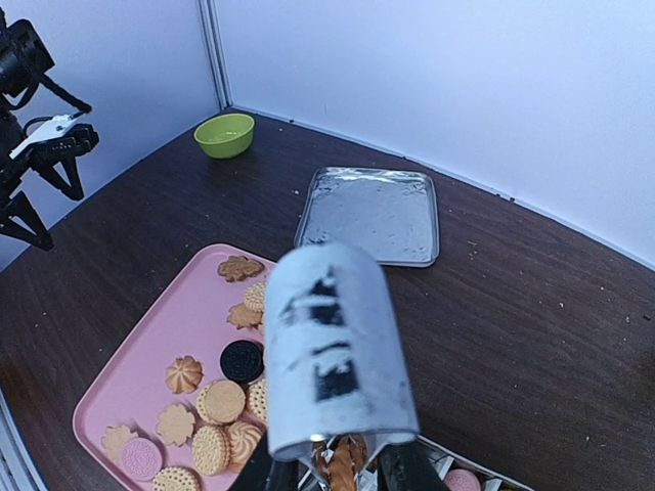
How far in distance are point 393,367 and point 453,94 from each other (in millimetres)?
518

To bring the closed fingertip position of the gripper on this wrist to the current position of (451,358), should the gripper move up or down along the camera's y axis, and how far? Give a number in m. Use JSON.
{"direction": "down", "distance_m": 0.067}

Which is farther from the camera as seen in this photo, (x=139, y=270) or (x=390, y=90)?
(x=390, y=90)

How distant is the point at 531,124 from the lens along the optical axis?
1.433ft

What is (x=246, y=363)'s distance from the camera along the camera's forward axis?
327 mm

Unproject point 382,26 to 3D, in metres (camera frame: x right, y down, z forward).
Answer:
(0.079, -0.347, 0.478)

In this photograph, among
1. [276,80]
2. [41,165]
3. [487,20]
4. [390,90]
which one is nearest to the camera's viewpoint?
[41,165]

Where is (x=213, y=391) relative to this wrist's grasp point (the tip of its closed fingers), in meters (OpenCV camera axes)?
(-0.117, 0.089, 0.210)

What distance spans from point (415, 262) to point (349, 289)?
349 mm

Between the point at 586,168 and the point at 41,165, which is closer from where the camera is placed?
the point at 41,165

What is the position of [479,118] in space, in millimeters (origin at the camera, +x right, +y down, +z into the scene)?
(229, -194, 485)

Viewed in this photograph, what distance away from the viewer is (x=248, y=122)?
612mm

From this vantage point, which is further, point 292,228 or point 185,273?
point 292,228

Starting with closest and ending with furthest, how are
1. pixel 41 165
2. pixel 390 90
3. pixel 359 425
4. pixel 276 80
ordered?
pixel 359 425 → pixel 41 165 → pixel 390 90 → pixel 276 80

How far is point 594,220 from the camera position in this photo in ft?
1.489

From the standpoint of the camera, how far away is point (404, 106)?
554 mm

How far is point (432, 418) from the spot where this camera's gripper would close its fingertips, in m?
0.250

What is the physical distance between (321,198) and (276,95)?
34.0cm

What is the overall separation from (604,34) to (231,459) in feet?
2.064

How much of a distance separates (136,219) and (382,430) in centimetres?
55.6

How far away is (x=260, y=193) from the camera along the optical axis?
0.532 metres

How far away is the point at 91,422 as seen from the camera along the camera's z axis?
0.279 metres

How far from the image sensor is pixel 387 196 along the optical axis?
0.513 meters

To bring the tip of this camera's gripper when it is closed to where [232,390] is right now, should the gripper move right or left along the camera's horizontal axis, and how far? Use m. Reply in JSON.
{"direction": "left", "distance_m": 0.097}

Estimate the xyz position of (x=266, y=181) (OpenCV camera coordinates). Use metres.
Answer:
(-0.108, -0.100, 0.555)

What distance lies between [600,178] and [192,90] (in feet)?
2.755

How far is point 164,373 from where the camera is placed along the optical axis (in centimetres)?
32.7
